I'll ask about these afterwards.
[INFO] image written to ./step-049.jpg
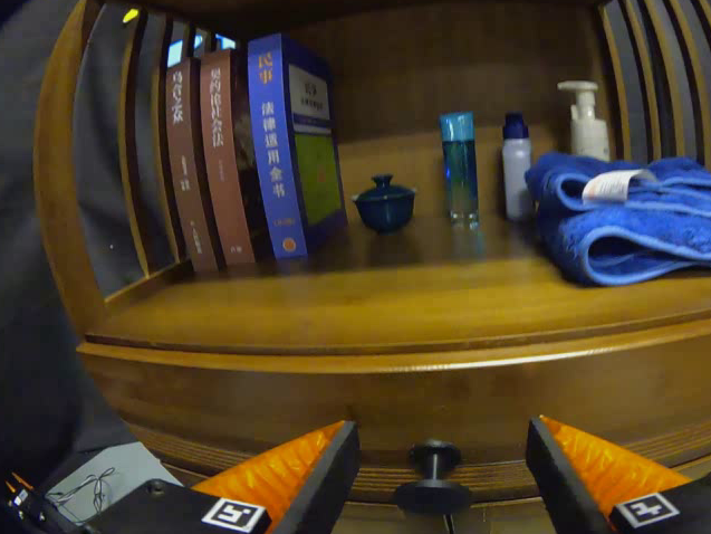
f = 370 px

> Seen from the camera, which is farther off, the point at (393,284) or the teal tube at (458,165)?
The teal tube at (458,165).
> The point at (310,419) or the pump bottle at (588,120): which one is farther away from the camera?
The pump bottle at (588,120).
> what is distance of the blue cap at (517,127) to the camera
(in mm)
About 382 millimeters.
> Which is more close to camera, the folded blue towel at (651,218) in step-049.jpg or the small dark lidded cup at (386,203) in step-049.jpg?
The folded blue towel.
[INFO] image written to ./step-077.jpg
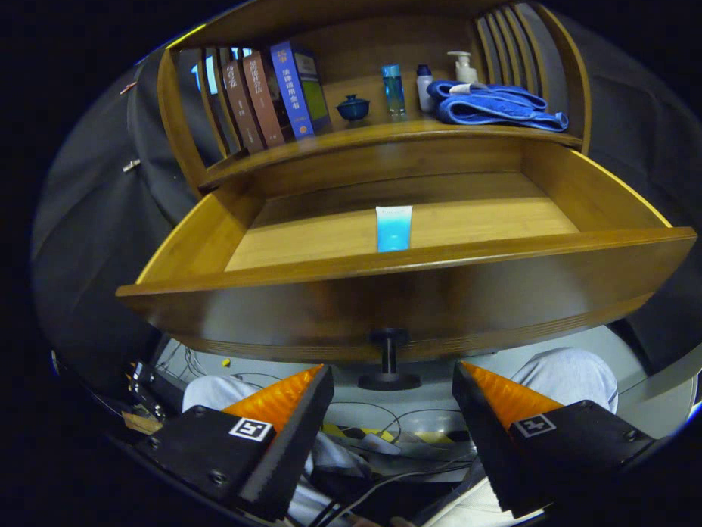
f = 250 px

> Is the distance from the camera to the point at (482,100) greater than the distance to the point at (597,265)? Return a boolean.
True
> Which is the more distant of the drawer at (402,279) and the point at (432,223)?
The point at (432,223).
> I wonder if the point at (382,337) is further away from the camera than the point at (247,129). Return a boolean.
False
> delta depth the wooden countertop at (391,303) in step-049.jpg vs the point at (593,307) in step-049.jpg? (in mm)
About 57 millimeters.
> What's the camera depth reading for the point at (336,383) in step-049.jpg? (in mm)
About 150 millimeters.
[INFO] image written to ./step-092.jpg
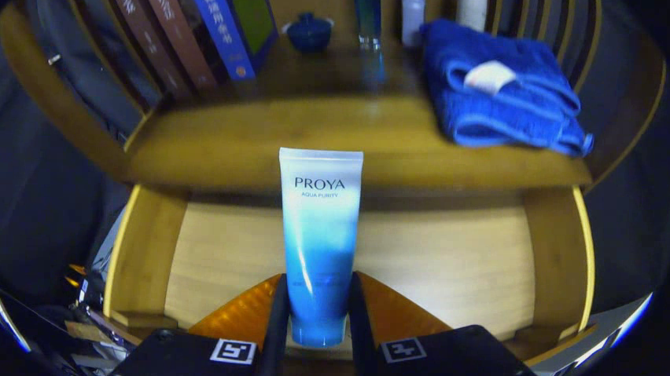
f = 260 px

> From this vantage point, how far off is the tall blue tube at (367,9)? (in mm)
About 247 millimeters.
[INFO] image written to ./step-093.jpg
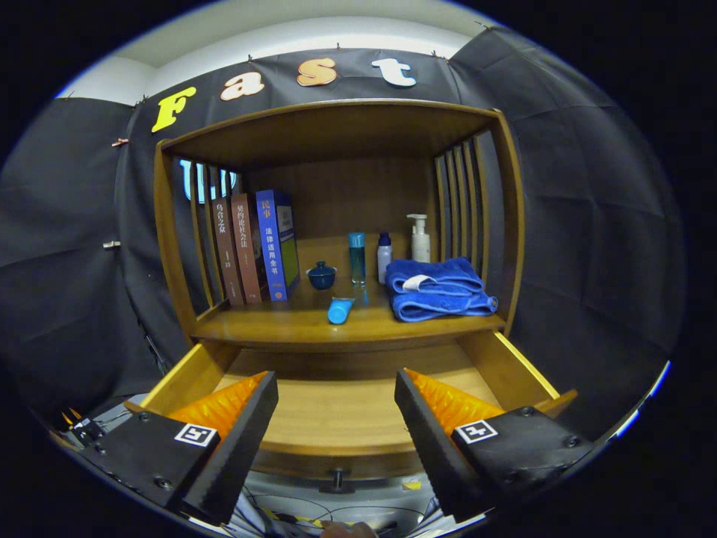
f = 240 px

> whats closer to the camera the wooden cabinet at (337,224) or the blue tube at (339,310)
The blue tube.
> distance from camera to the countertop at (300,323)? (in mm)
About 394 millimeters.
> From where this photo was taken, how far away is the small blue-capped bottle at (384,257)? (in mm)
About 548 millimeters.
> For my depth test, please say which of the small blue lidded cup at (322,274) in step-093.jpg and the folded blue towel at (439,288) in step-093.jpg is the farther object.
The small blue lidded cup.
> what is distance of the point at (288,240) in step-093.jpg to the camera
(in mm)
About 570 millimeters.
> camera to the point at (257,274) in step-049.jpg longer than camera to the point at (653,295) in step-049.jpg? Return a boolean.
True
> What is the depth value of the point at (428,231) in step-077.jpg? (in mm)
About 289 millimeters.
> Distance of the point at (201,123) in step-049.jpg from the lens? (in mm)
About 332 millimeters.
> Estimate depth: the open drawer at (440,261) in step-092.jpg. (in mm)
About 263 millimeters.
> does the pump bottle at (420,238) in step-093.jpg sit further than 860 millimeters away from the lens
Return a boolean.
False
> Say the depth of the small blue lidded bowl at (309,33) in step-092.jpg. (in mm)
About 281 millimeters.
